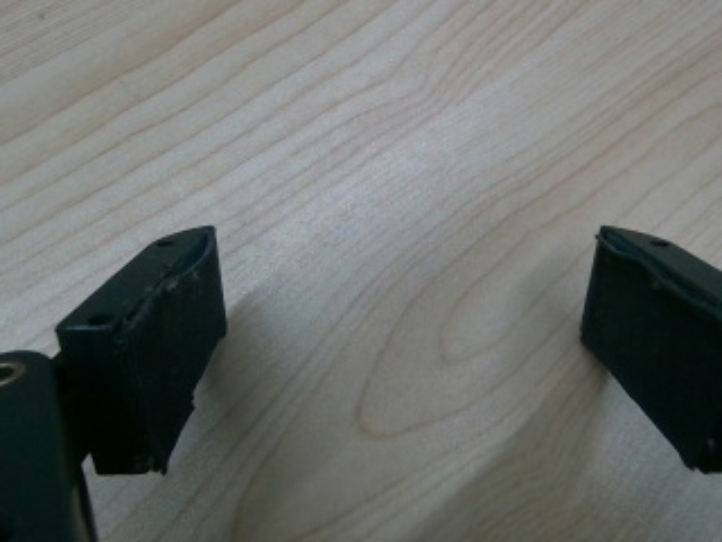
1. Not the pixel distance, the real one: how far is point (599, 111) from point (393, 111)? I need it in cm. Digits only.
5.4
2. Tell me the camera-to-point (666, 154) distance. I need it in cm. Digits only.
12.0
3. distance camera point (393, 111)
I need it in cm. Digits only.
12.7
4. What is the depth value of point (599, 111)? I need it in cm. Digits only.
12.6
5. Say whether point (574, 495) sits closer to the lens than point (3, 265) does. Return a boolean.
true
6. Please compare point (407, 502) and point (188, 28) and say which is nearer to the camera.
point (407, 502)
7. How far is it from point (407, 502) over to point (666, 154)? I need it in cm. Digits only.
10.3
